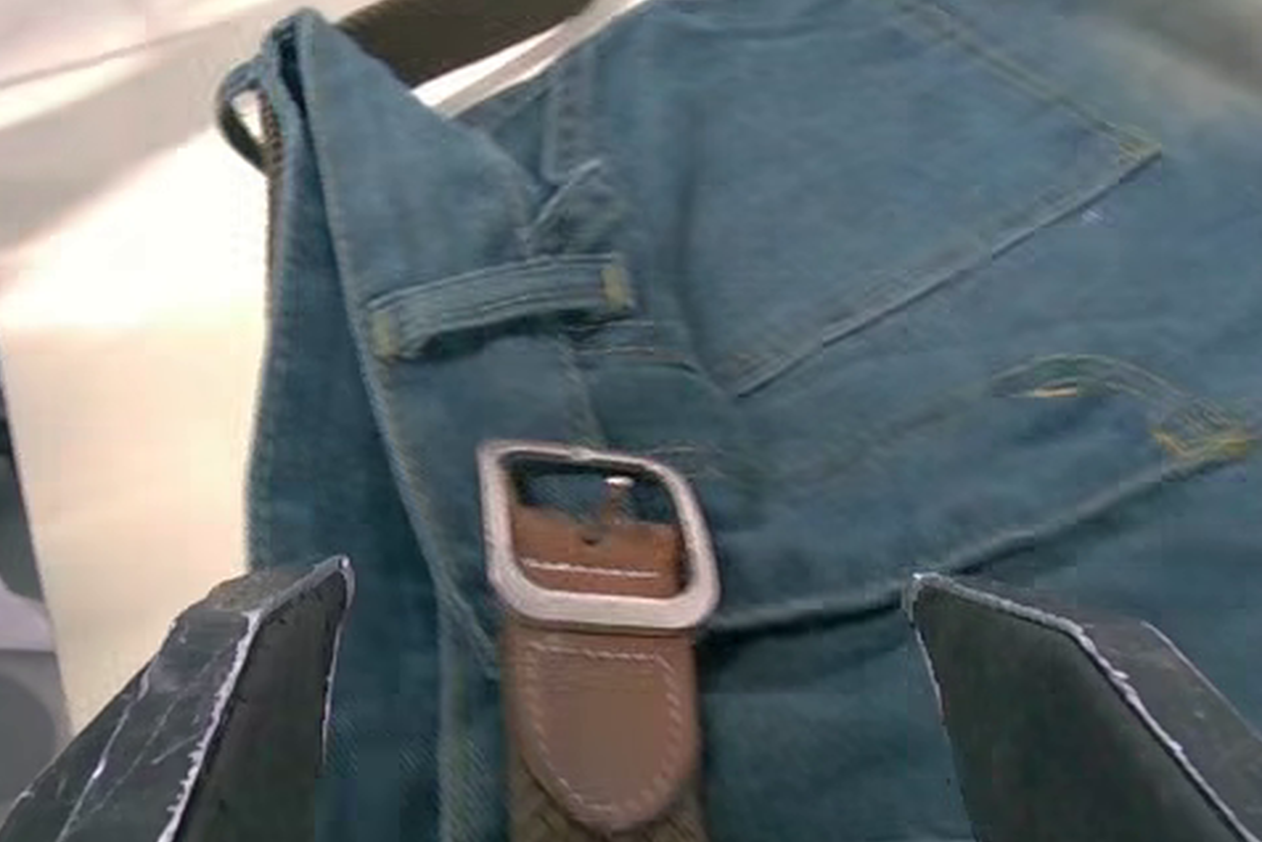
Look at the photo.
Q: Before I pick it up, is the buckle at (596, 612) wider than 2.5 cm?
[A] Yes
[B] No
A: A
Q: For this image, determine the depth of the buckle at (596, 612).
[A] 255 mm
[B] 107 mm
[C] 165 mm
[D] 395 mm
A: C
